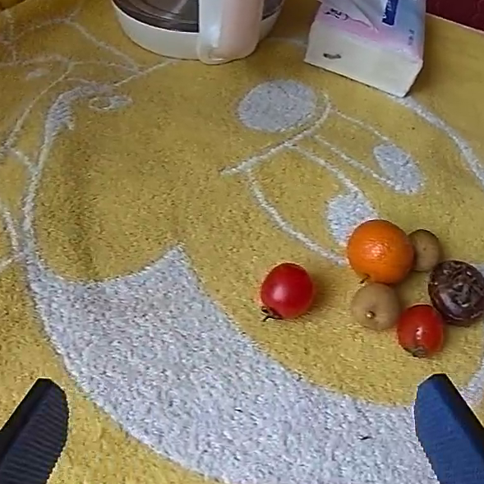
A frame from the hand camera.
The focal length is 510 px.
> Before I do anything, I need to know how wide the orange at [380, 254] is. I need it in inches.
1.5
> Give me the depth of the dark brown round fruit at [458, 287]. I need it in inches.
11.0
